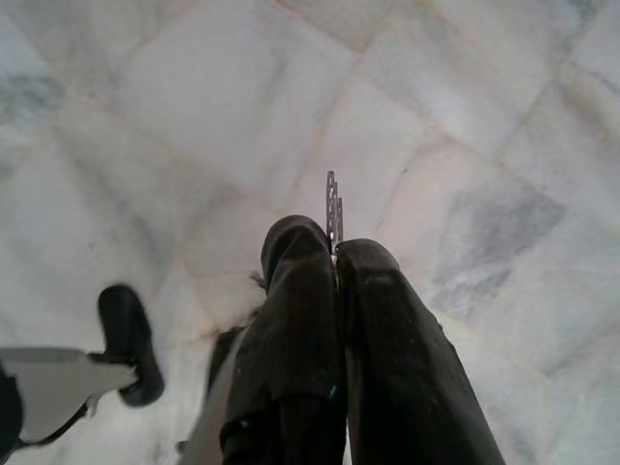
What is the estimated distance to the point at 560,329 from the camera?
2.056ft

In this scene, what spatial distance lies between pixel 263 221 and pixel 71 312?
341 millimetres

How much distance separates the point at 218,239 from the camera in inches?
24.70

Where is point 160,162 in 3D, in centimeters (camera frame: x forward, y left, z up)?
(62.6, 23.8, 10.5)

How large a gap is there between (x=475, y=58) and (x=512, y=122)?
0.118m

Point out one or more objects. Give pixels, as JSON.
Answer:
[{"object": "key", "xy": [334, 209]}]

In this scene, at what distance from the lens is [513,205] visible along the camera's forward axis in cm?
62.3

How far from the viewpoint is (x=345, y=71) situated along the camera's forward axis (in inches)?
24.62

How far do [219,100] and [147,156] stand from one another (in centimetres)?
14.5

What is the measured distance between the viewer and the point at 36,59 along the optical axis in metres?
0.627

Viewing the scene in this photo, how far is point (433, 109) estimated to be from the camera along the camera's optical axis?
62.5cm

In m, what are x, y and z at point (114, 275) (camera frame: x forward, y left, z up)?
(0.628, 0.312, -0.076)

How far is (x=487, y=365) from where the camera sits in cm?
62.9

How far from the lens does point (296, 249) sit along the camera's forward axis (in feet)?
0.267

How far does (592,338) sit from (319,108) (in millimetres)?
572
